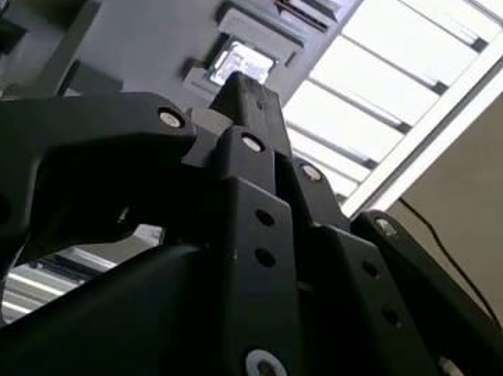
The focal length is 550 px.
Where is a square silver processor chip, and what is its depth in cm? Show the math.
Pixel: (236, 57)
Endpoints: (217, 57), (266, 81)
Size in pixels = √((266 − 217)² + (81 − 57)²) = 55 px
Physical size ≈ 3.6 cm
Depth = focal length × physical size ÷ size in pixels = 550 × 3.6 ÷ 55 = 36.0 cm
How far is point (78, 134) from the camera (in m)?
0.092
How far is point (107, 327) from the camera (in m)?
0.067
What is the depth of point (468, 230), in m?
1.538
